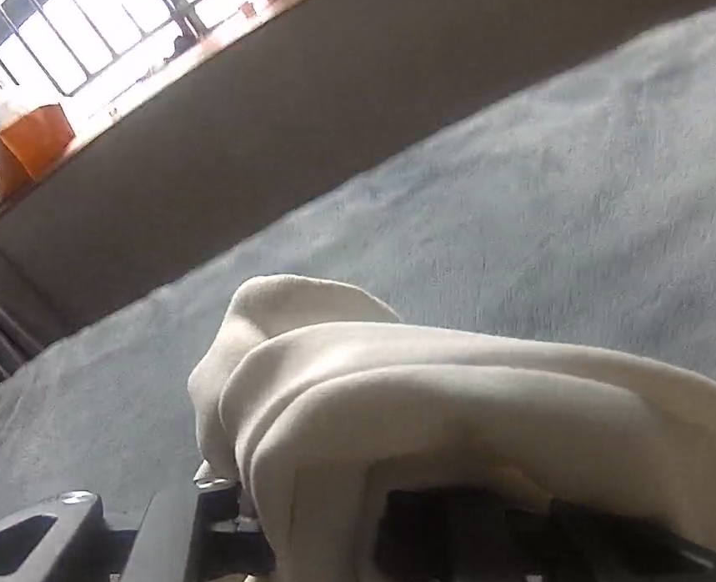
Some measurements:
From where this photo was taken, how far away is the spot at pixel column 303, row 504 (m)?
0.089

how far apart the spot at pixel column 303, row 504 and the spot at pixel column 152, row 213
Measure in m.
1.370

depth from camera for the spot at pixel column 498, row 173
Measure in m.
0.432

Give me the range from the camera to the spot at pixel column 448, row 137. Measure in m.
0.522

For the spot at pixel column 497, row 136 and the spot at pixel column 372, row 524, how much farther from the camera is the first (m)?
0.386

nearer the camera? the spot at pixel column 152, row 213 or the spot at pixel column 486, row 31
spot at pixel column 486, row 31

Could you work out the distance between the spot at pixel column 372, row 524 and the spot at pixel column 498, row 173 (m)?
0.377

